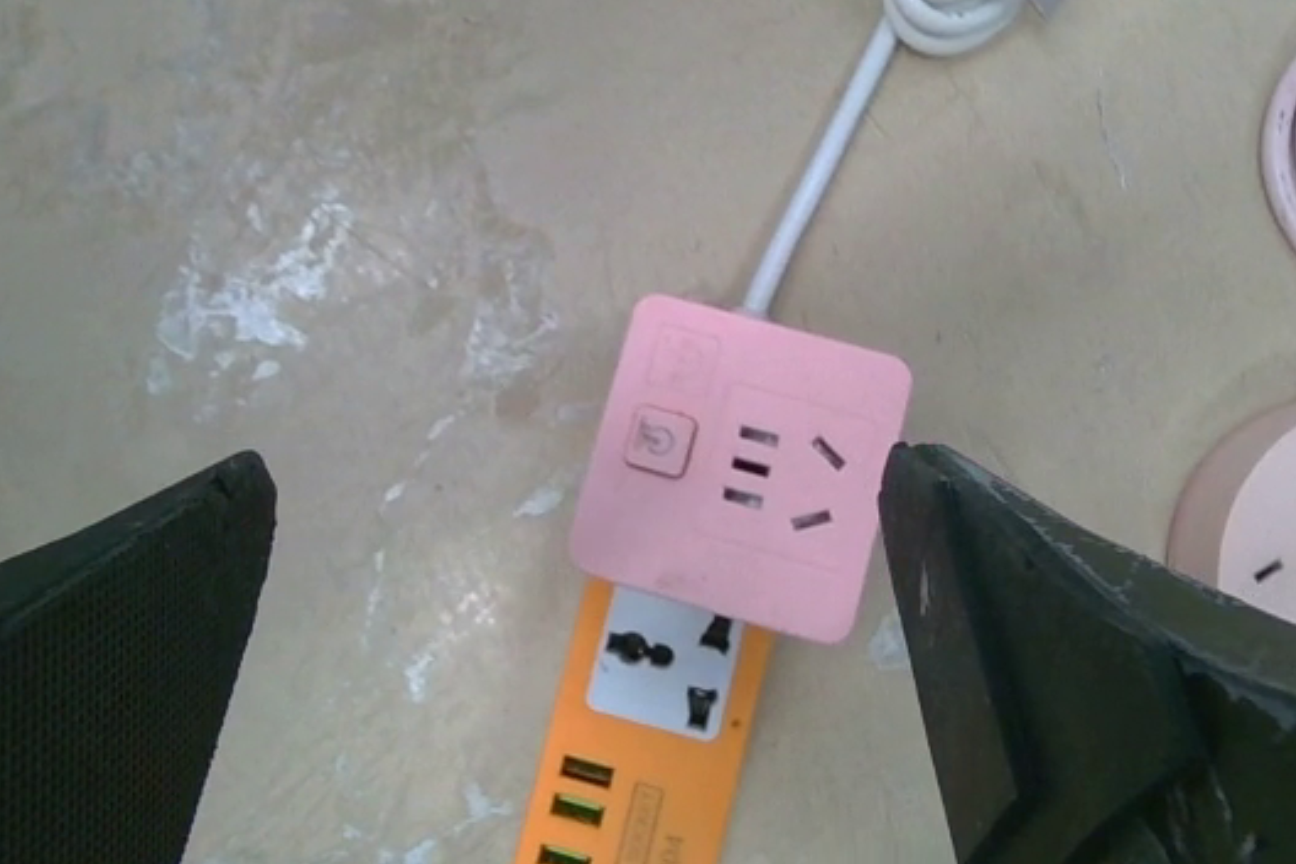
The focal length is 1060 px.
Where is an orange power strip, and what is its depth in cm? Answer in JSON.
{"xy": [629, 808], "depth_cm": 25.8}
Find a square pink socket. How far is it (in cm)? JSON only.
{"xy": [752, 411], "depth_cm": 21.2}
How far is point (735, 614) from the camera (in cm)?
20.6
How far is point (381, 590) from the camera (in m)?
0.299
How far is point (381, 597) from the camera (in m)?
0.299
